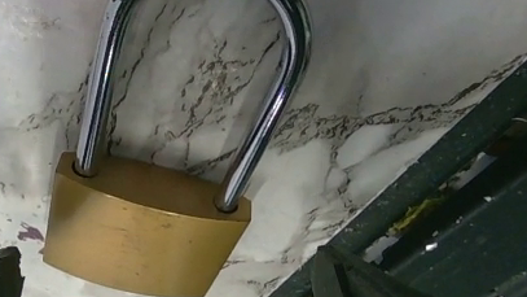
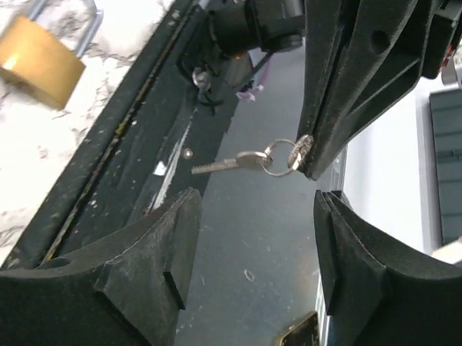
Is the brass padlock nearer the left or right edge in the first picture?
Left

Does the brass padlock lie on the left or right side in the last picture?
Left

